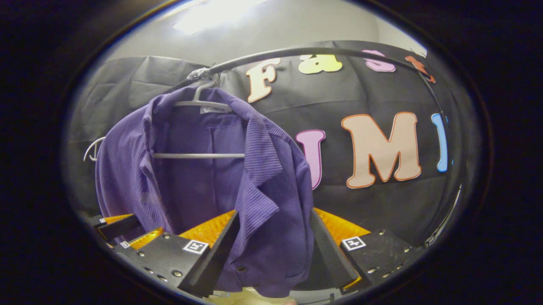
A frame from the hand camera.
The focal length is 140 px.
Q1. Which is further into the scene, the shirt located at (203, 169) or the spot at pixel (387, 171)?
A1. The spot at pixel (387, 171).

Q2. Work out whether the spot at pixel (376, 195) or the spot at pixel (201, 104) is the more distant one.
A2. The spot at pixel (376, 195).

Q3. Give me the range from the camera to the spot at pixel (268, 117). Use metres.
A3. Approximately 0.629 meters.

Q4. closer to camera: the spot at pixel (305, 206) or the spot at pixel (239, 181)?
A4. The spot at pixel (239, 181).

